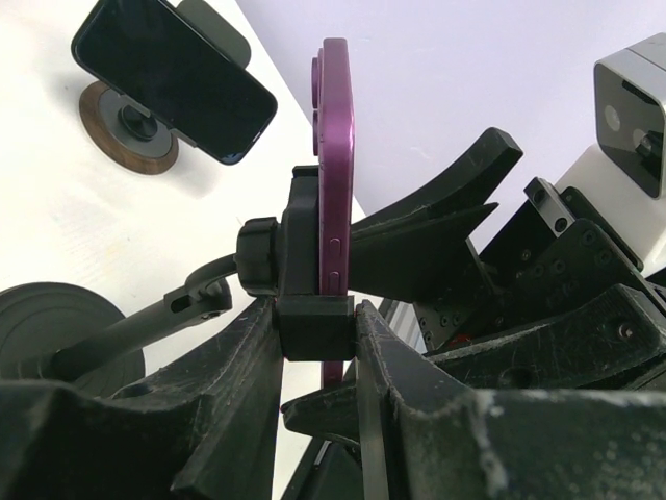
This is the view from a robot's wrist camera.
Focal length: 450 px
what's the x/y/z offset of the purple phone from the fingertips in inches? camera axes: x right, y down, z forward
(0.2, -2.6, -0.9)

